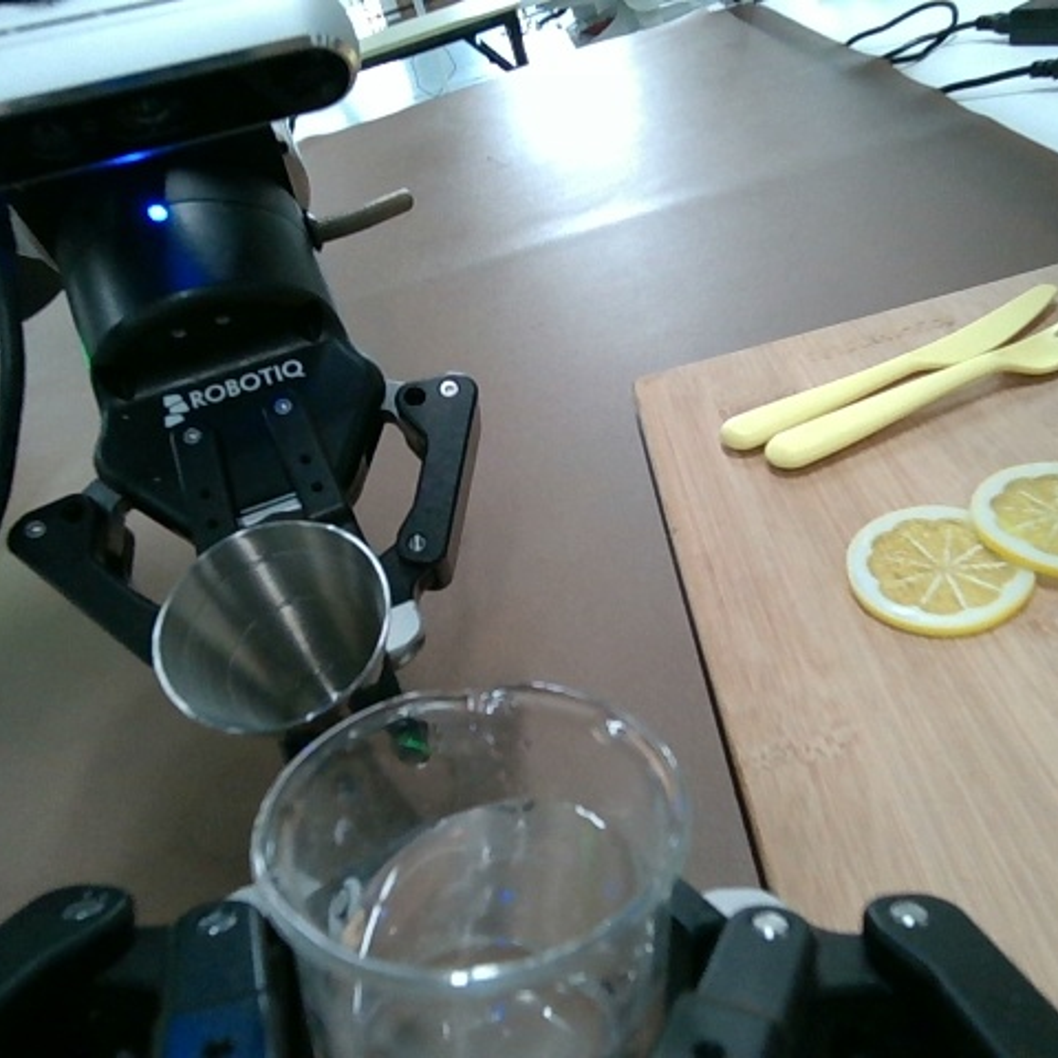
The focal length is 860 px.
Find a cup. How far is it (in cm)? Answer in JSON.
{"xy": [470, 854], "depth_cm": 15.2}
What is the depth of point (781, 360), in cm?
41.0
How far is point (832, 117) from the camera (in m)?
0.725
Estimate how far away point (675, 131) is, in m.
0.810
